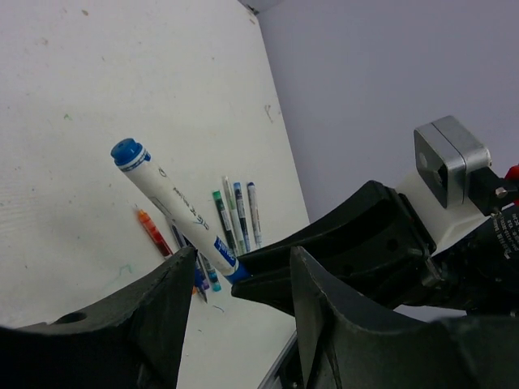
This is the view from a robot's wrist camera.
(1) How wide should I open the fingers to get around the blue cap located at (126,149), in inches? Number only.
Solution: 0.5
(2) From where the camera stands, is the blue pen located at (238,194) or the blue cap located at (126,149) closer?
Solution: blue cap
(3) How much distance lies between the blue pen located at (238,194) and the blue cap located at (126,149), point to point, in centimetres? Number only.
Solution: 35.9
